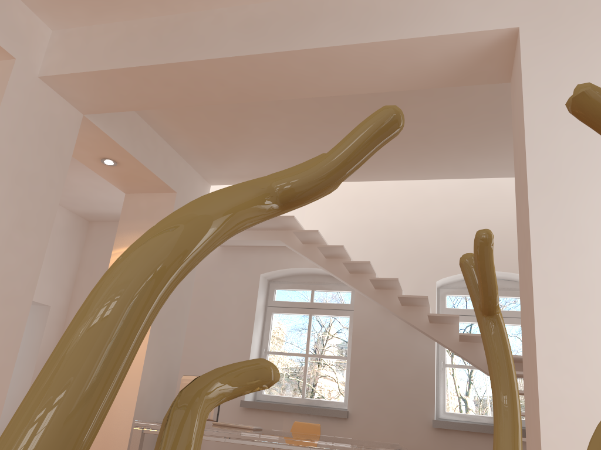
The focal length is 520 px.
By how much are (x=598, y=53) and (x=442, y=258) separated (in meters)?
4.04

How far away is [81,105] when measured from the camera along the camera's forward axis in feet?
13.1

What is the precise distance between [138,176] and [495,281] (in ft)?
17.2

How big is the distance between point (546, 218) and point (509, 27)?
43.5 inches

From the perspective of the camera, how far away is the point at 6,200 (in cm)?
341

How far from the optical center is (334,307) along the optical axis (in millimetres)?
6914

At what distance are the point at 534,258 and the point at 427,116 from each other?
2.32 meters

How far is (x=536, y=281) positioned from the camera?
7.55 feet

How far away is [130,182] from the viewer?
5.36 metres

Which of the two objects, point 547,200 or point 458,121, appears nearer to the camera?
point 547,200

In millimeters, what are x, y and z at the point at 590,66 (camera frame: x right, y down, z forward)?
(1436, -787, 2581)

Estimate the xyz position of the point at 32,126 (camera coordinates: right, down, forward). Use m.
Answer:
(-1.87, -0.69, 3.63)

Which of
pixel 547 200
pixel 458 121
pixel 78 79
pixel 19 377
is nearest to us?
pixel 547 200

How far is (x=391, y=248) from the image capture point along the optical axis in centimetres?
664

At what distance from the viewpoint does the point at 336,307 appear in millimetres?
6910

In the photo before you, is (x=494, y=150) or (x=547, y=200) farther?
(x=494, y=150)

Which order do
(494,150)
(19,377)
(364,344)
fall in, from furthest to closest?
(19,377)
(364,344)
(494,150)

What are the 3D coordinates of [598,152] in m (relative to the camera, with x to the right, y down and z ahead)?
(1.39, -0.34, 2.42)

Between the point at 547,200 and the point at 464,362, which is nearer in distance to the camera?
the point at 547,200

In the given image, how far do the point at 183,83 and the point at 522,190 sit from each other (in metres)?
2.29

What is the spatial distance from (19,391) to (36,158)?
15.4 ft

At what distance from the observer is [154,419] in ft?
16.6

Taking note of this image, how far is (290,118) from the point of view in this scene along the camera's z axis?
4.63m
